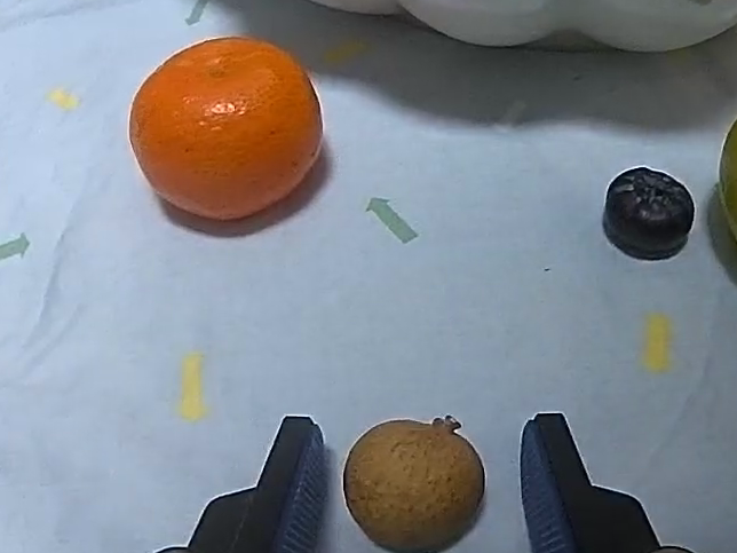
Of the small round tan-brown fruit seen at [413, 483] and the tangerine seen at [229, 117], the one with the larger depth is the tangerine.
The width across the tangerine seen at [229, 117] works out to 0.044 meters.
